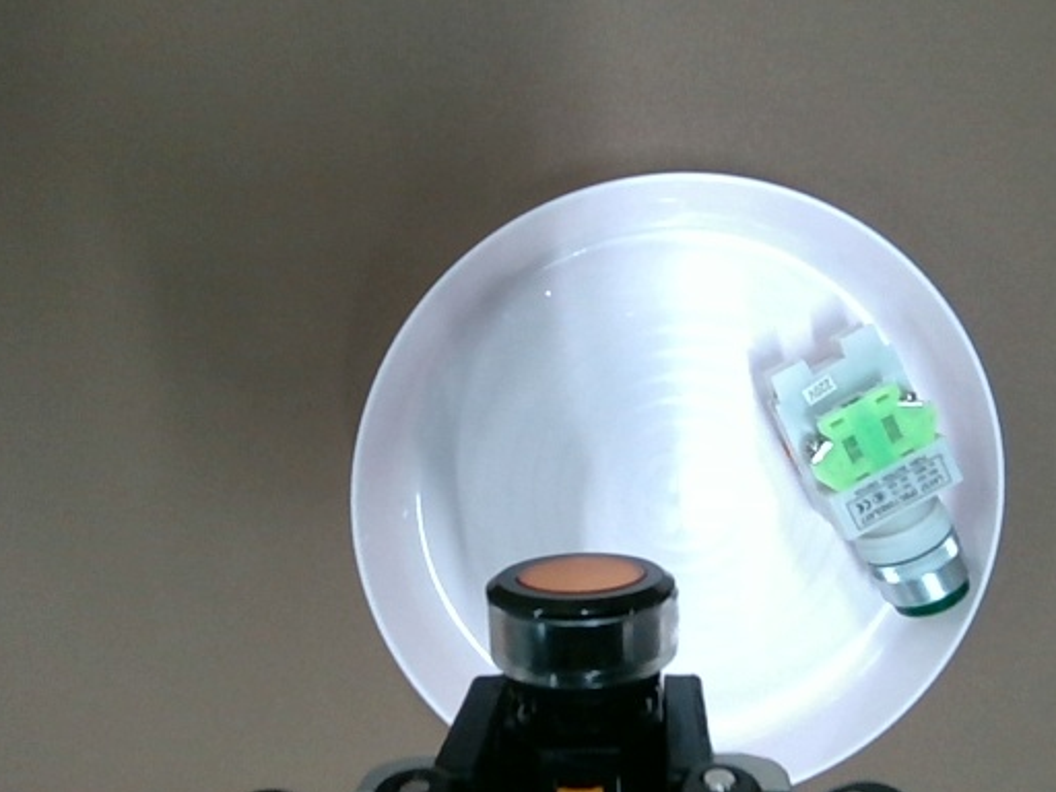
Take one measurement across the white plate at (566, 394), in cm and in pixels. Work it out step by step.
Physical size ≈ 18.2 cm
Opposite edges: (367, 408), (999, 520)
Size in the image = √((999 − 367)² + (520 − 408)²) = 642 px
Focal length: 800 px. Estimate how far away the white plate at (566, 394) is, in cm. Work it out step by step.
Distance = focal length × physical size / size in the image = 800 × 18.2 / 642 = 22.7 cm
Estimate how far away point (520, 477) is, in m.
0.237
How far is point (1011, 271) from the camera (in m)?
0.238
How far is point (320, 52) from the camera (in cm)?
21.3
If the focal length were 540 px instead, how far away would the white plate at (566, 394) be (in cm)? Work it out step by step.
Distance = focal length × physical size / size in the image = 540 × 18.2 / 642 = 15.3 cm
